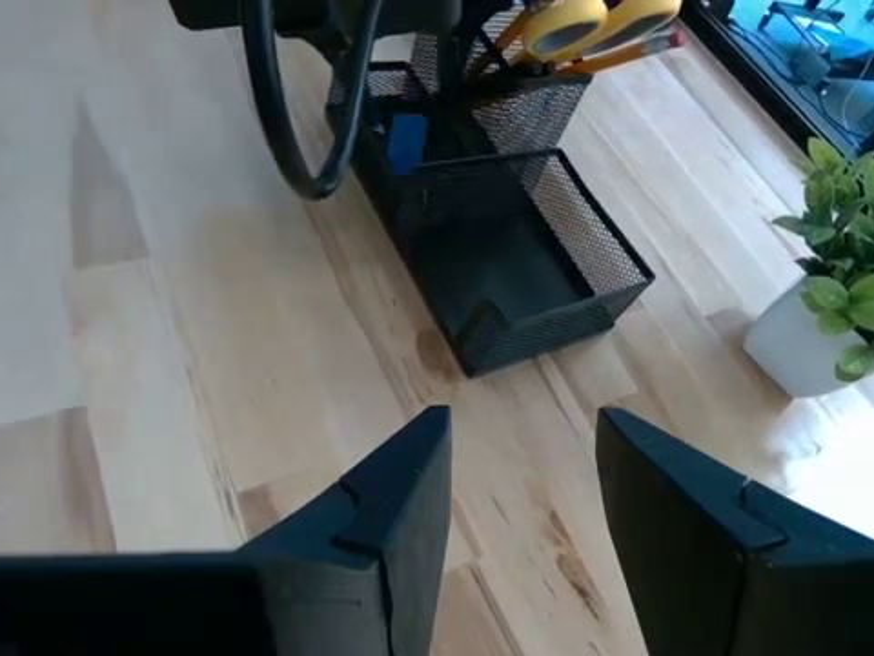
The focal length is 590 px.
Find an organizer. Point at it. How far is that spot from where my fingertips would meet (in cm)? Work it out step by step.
Where the fingertips would meet: pixel (533, 430), depth ≈ 10.9 cm
Organizer: pixel (528, 270), depth ≈ 36.7 cm
Ahead = object depth - fingertip depth = 36.7 - 10.9 = 25.8 cm
Right of the fingertips ≈ 2.2 cm
Down from the fingertips ≈ -5.5 cm
Distance = √(ahead² + right² + down²) = √(25.8² + 2.2² + (-5.5)²) = 26.5 cm
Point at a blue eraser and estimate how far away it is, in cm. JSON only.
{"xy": [406, 135], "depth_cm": 35.9}
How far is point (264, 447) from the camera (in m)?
0.26
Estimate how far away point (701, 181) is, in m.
0.49
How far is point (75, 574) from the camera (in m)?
0.03
